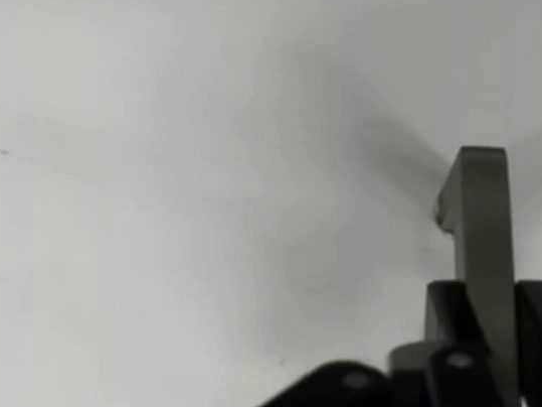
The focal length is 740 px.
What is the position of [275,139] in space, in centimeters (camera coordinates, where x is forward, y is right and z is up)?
(21.6, 0.2, 1.8)

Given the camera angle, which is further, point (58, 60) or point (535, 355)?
point (58, 60)

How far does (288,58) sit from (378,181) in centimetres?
4.7

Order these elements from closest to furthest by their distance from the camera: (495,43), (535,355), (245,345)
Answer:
(535,355), (245,345), (495,43)

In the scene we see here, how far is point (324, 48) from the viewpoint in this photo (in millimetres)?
224

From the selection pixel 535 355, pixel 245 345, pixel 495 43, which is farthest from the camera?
pixel 495 43

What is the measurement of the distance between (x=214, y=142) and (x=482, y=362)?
0.12 meters

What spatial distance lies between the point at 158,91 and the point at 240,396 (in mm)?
92

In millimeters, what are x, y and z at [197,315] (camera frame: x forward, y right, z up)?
(201, -19, -30)

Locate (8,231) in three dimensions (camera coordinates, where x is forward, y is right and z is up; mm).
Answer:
(213, -71, -8)

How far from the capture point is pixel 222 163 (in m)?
0.21

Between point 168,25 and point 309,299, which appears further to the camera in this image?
point 168,25

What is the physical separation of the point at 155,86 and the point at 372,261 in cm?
8.2

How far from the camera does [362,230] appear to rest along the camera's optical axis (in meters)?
0.21

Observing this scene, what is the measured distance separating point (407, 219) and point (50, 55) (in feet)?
0.38

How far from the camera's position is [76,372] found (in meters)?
0.20

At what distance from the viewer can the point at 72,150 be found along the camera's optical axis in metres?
0.22

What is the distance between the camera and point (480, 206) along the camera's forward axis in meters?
0.17

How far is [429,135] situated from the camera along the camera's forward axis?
21.4cm

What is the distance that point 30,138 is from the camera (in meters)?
0.22

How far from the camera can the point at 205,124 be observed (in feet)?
0.72

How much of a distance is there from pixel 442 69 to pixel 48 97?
11.6cm
